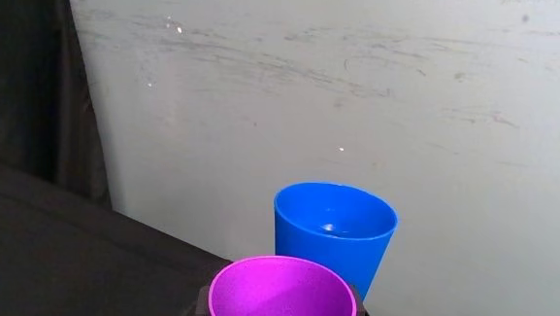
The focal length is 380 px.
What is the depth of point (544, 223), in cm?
48.8
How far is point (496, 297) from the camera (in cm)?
56.3
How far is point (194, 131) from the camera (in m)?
0.759
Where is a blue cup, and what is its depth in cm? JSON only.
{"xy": [333, 225], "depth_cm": 21.9}
